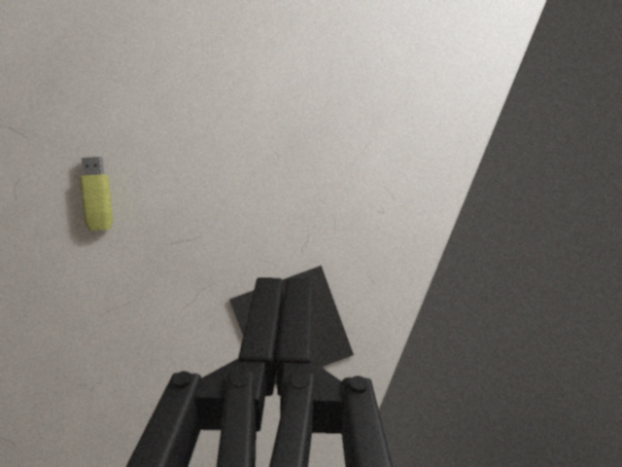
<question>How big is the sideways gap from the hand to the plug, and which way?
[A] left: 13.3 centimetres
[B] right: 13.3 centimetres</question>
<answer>[A]</answer>
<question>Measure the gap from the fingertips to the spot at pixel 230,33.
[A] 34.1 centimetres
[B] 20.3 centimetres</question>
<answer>[B]</answer>
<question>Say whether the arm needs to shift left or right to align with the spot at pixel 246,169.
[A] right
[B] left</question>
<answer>[B]</answer>
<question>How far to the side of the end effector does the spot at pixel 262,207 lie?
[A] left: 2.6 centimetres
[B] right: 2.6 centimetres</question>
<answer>[A]</answer>
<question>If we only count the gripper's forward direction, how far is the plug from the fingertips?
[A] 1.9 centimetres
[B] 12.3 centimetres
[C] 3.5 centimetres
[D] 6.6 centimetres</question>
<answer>[B]</answer>
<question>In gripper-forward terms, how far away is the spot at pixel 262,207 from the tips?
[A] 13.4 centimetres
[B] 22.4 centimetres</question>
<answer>[A]</answer>
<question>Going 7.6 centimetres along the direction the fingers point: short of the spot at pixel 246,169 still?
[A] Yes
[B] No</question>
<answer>[A]</answer>
